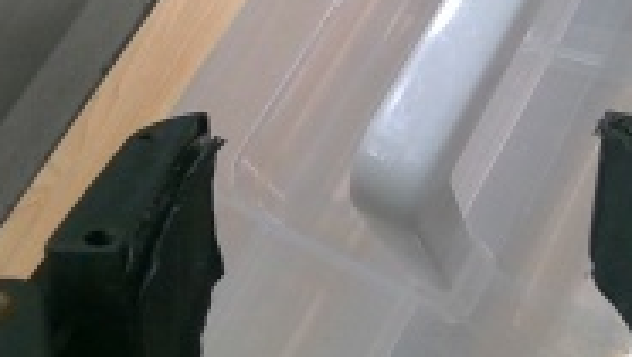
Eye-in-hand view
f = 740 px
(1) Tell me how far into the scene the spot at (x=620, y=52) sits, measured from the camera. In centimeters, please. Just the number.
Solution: 35.0
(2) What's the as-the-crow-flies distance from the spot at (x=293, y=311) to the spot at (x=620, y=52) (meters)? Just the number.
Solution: 0.203
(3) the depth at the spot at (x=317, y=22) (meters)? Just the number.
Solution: 0.456
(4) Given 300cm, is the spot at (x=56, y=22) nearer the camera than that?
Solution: yes
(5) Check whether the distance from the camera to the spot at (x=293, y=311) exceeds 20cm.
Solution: yes
